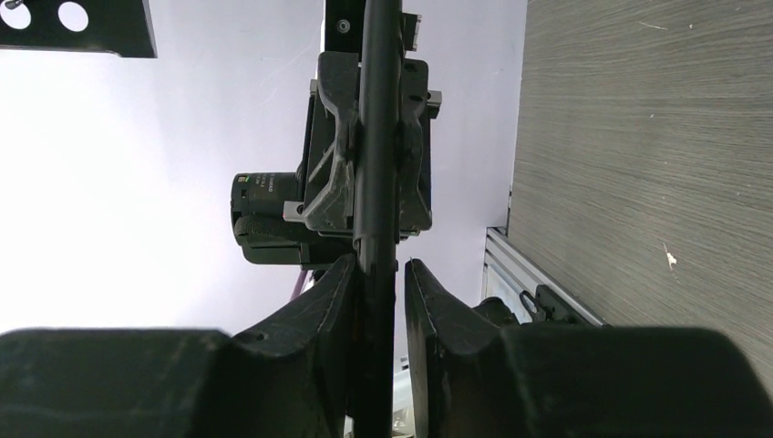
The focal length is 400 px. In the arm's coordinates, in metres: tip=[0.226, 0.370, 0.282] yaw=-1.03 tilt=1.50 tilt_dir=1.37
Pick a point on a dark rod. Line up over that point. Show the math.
Dark rod: pixel (376, 233)
Going straight down, the gripper lands: right of the picture
Error right in the picture ≈ 0.025 m (measured parallel to the ground, though from here the point appears left of the landing spot)
Error up in the picture ≈ 0.016 m
Picture right, in the arm's axes = (cos(yaw), sin(yaw)) = (cos(-1.03), sin(-1.03)) = (0.515, -0.857)
Picture up, in the arm's axes = (-sin(yaw), cos(yaw)) = (0.857, 0.515)
Move = error right × picture right + error up × picture up = 0.025 × (0.515, -0.857) + 0.016 × (0.857, 0.515) = (0.027, -0.013) m
Target = tip + move = (0.226, 0.370) + (0.027, -0.013) = (0.253, 0.357) m
Length of the move = √(0.027² + (-0.013)²) = 0.030 m
Lined up before the move (within 0.02 m)? 0.030 ≥ 0.02, so no
